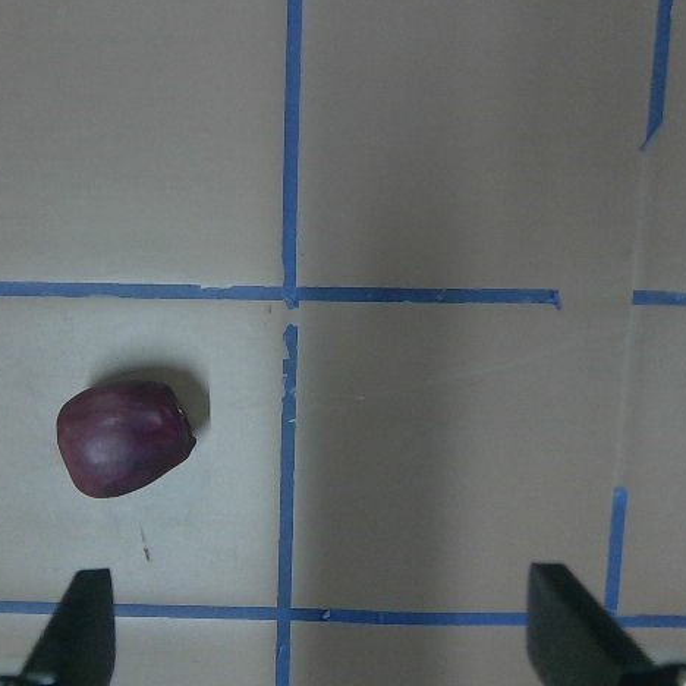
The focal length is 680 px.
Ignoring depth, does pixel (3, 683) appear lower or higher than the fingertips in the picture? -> Lower
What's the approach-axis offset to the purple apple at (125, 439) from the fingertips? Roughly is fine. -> 11 inches
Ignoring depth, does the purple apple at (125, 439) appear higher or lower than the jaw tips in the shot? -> Higher
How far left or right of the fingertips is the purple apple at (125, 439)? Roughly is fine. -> Left 4 inches
